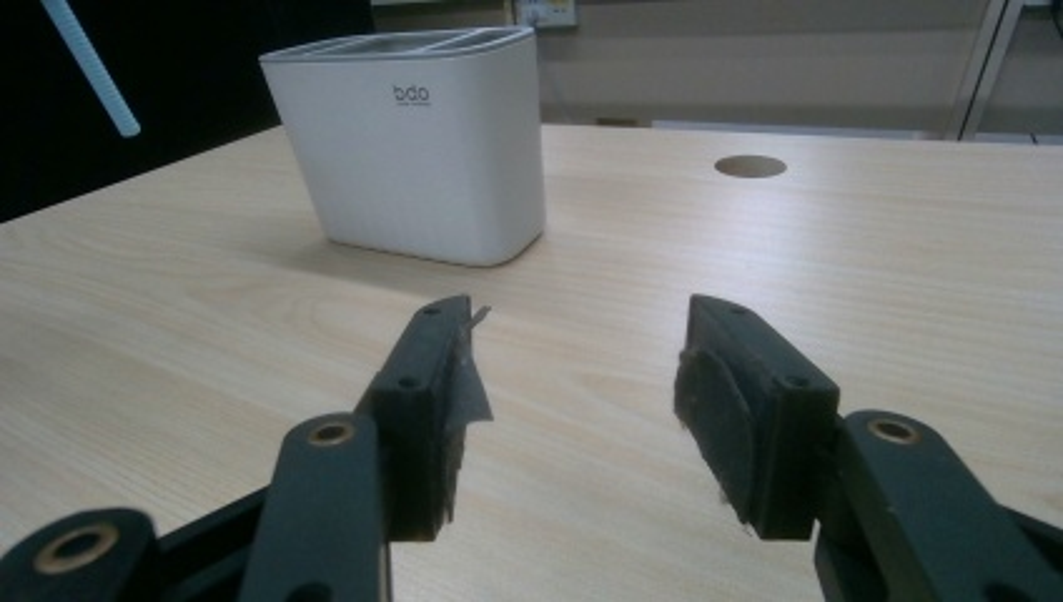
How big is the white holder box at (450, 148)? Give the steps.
True span ≈ 14.0 cm
Edges: (300, 158), (540, 143)
Span in pixels = sqrt((540 - 300)^2 + (158 - 143)^2) = 240 px
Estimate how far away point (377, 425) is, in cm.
7.2
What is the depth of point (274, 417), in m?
0.216
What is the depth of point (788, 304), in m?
0.247
